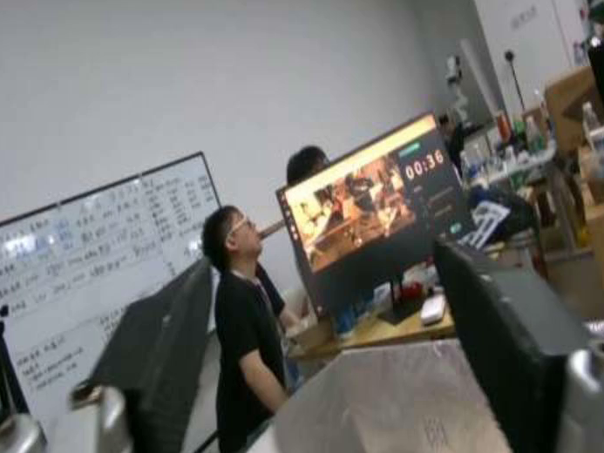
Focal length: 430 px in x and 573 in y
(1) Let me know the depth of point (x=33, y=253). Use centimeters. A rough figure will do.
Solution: The depth is 219 cm.
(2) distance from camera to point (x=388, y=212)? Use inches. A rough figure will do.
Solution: Estimated at 60 in.
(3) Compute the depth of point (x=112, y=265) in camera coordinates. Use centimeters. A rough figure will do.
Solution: It's 247 cm away.
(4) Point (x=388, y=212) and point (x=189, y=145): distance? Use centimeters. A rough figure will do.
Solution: Straight line: 194 cm.
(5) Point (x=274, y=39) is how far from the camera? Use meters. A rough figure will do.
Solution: Roughly 3.96 m.
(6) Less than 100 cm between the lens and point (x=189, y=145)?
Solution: no
